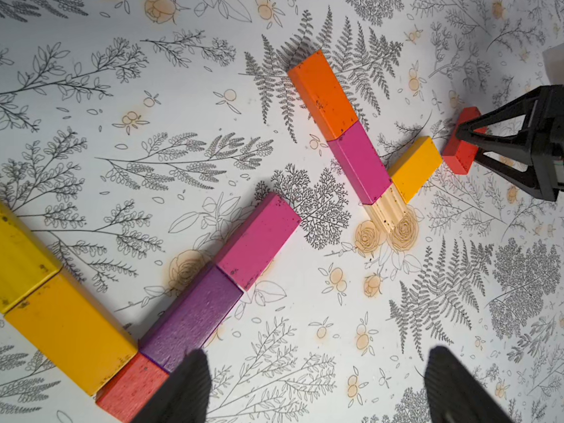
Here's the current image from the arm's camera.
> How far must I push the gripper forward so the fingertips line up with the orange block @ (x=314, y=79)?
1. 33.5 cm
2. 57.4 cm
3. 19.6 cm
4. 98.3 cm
3. 19.6 cm
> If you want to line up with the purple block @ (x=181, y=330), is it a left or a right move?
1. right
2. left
2. left
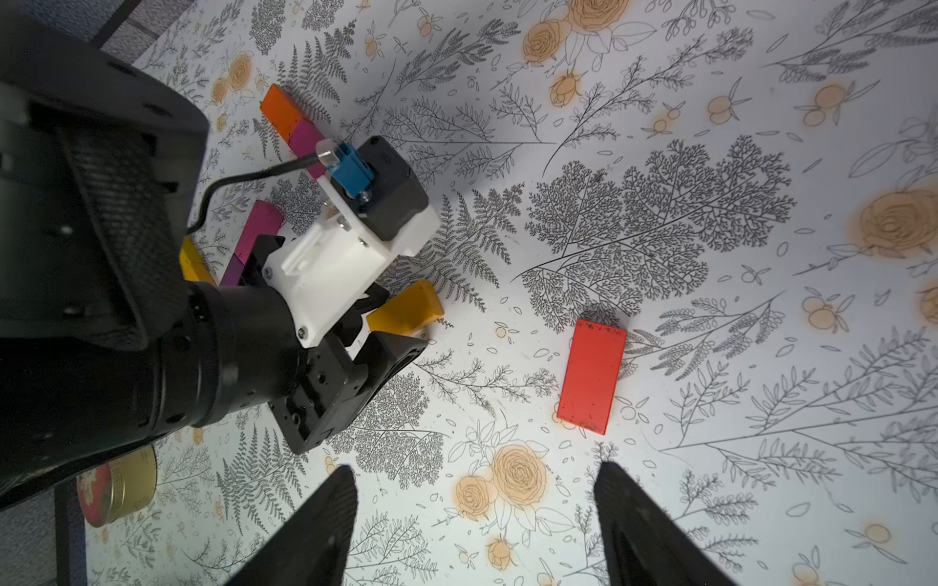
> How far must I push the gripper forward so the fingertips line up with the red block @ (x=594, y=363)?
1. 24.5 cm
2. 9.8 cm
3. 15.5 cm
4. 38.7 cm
2. 9.8 cm
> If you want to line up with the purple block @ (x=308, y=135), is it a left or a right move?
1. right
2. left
2. left
